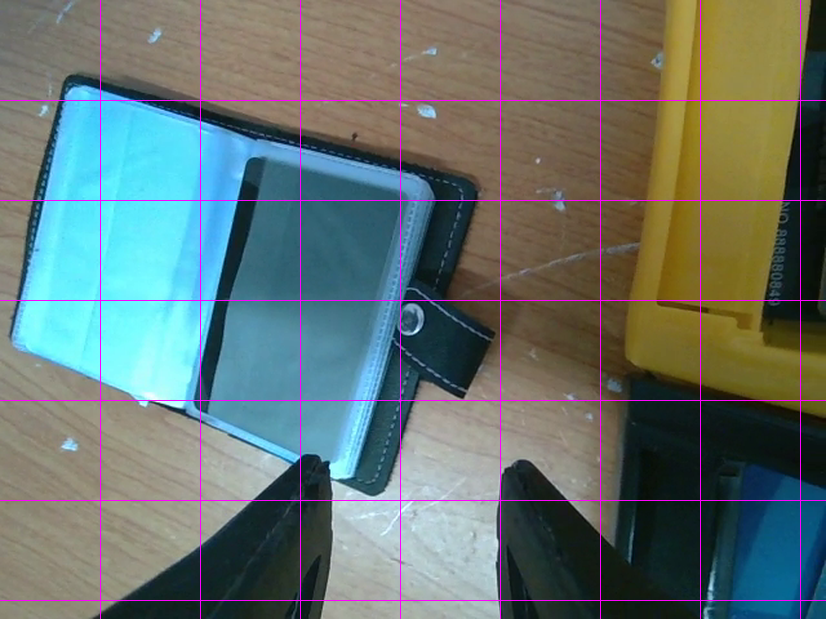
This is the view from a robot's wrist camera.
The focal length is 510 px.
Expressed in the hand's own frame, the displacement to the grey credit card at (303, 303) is 0.036 meters to the left, 0.003 meters up and 0.067 meters forward.
